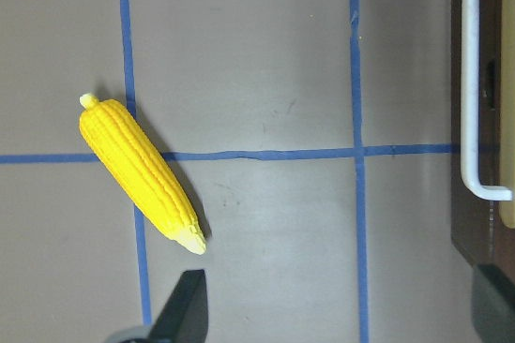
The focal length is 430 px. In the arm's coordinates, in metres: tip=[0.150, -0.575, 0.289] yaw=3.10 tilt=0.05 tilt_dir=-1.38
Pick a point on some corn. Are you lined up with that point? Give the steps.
Corn: at (109, 128)
Going straight down, the gripper lands at: (320, 155)
Offset right in the image ≈ -0.206 m
Offset up in the image ≈ 0.035 m
Image right, in the arm's axes = (cos(yaw), sin(yaw)) = (cos(3.10), sin(3.10)) = (-0.999, 0.042)
Image up, in the arm's axes = (-sin(yaw), cos(yaw)) = (-0.042, -0.999)
Move = offset right * image right + offset up * image up = -0.206 * (-0.999, 0.042) + 0.035 * (-0.042, -0.999) = (0.204, -0.044) m
Goal = tip + move = (0.150, -0.575) + (0.204, -0.044) = (0.354, -0.619) m
Length of the move = sqrt(0.204^2 + (-0.044)^2) = 0.209 m
Lined up (within 0.02 m)? 0.209 >= 0.02, so no
